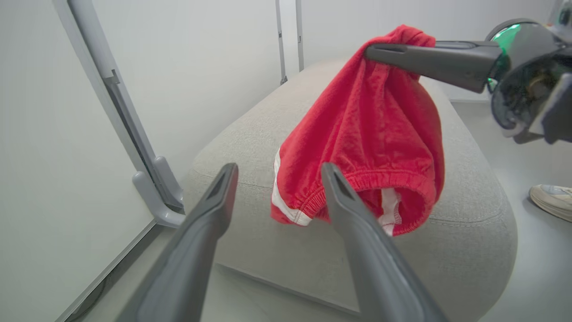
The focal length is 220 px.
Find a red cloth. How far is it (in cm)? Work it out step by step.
Position in the image: (368, 129)
Opposite edges: (301, 120), (441, 135)
Apparent span = √((441 − 301)² + (135 − 120)²) = 141 px
True span ≈ 11.2 cm
Distance = focal length × true span / apparent span = 220 × 11.2 / 141 = 17.5 cm
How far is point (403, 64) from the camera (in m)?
0.150
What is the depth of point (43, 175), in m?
0.401
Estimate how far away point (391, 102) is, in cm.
16.6
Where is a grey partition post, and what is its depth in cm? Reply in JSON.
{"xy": [157, 172], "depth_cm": 65.5}
